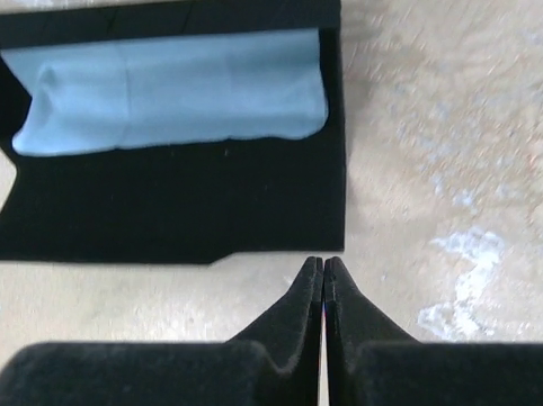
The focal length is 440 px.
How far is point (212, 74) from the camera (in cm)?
19.2
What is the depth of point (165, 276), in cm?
21.8
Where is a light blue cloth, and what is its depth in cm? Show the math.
Position in the image: (162, 90)
Opposite edges: (32, 102), (323, 81)
Size in pixels = √((323 - 32)² + (102 - 81)²) = 292 px
Actual size ≈ 13.3 cm
Depth = focal length · actual size / size in pixels = 440 · 13.3 / 292 = 20.0 cm
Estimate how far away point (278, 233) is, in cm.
18.6
